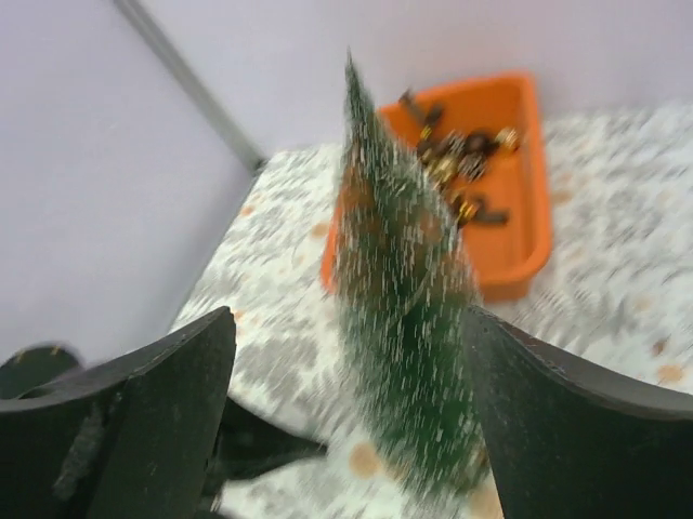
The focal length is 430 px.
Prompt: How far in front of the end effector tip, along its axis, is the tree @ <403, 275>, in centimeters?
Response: roughly 7.0 centimeters

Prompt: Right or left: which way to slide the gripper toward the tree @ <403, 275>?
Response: right

